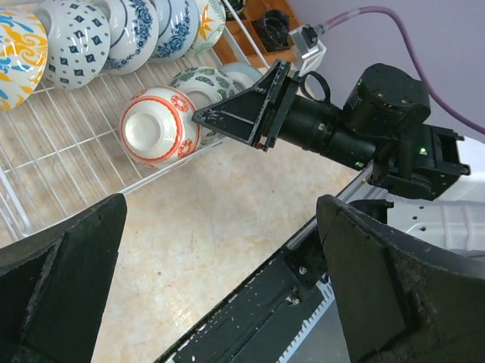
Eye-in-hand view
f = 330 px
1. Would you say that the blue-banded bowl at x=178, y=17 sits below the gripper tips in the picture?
No.
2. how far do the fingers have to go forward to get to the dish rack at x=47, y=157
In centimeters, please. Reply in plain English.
Counting only the direction the gripper points, the dish rack at x=47, y=157 is ahead of the jaw tips by 20.2 centimeters.
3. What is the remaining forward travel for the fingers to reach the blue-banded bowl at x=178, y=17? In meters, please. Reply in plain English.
In the gripper's forward direction, the gap from the tips to the blue-banded bowl at x=178, y=17 measures 0.373 meters.
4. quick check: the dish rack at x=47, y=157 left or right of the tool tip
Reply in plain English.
To line up with the dish rack at x=47, y=157, the gripper must shift left.
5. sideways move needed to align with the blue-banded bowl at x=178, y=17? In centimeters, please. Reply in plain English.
For the fingers to line up with the blue-banded bowl at x=178, y=17, the hand should shift 6.3 centimeters to the left.
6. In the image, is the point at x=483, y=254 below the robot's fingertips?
Yes.
